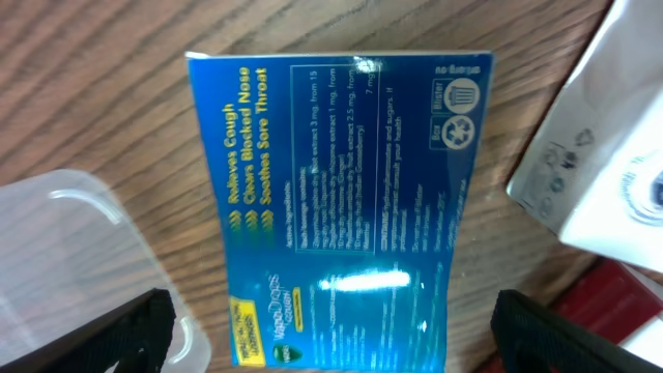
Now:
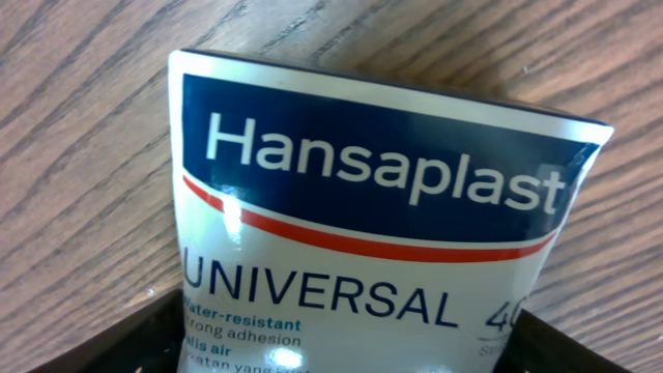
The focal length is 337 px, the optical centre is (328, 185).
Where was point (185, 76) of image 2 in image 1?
moved
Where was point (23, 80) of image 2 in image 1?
out of view
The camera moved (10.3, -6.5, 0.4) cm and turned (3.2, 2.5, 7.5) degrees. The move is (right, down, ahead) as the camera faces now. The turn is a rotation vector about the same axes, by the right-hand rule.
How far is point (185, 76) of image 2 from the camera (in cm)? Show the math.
In image 1: it moved, so can't triangulate
Estimated depth ≈ 5.4 cm
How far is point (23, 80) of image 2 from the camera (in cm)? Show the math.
In image 1: out of view, so can't triangulate
Estimated depth ≈ 9.3 cm
